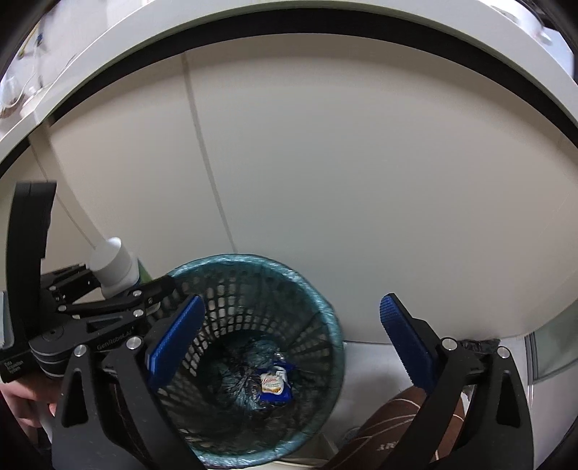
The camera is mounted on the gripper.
### From the camera's viewpoint, is the spot at pixel (x=302, y=260) closer in than the teal plastic bag @ (x=325, y=315)? True or false?
False.

### Tell me the distance from the camera to the spot at pixel (x=275, y=401).
Approximately 34.1 cm.

### the spot at pixel (x=389, y=364) or the spot at pixel (x=322, y=81) nearer to camera
It's the spot at pixel (x=322, y=81).

### Identify the one closer to the camera: the spot at pixel (x=375, y=220) or the spot at pixel (x=213, y=213).
Pretty sure it's the spot at pixel (x=375, y=220).

### what is distance between the teal plastic bag @ (x=325, y=315) and the spot at pixel (x=213, y=213)
19.4 cm or so.

### Next, the distance between the spot at pixel (x=322, y=81) and the spot at pixel (x=389, y=364).
The distance is about 67.9 cm.

### What distance is the spot at pixel (x=451, y=162) from the camera at?
It's 15.6 cm away.

